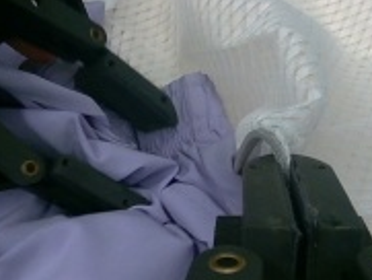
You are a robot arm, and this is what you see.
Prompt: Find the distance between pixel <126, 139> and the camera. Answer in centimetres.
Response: 19.3cm.

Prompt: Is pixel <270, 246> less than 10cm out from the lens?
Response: Yes.

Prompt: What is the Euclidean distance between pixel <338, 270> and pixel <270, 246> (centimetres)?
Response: 1.2cm.

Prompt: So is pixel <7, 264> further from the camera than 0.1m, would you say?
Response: Yes.

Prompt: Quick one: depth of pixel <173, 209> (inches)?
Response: 6.5in.

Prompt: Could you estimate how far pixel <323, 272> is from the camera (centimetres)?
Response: 7.3cm.

